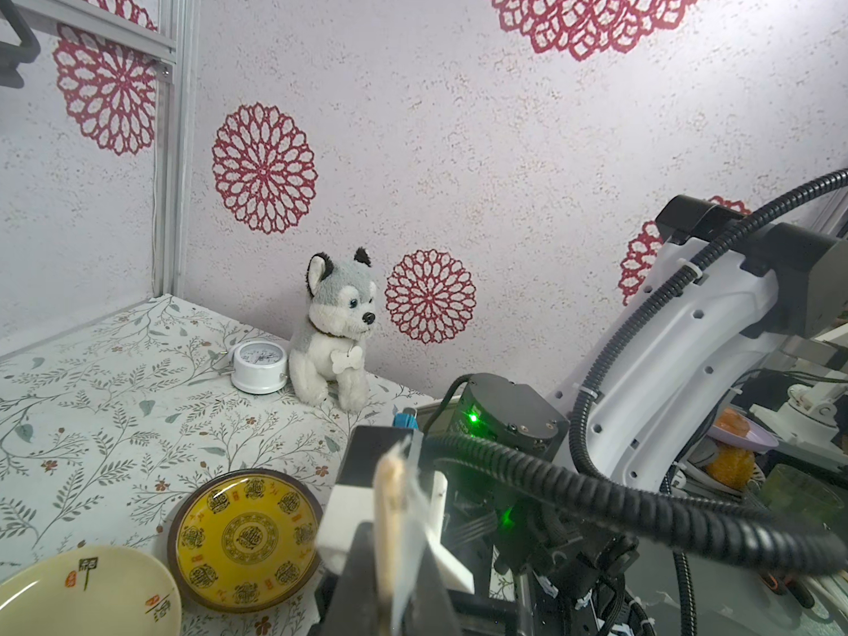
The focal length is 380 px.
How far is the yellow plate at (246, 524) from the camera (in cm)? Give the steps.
Physical size ≈ 14.2 cm
Edge pixels: (239, 612), (248, 469)
Apparent size = √((248 − 239)² + (612 − 469)²) = 143 px
Distance = focal length × physical size / apparent size = 380 × 14.2 / 143 = 37.7 cm
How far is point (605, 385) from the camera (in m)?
0.255
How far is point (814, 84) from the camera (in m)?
0.503
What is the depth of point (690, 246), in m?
0.269
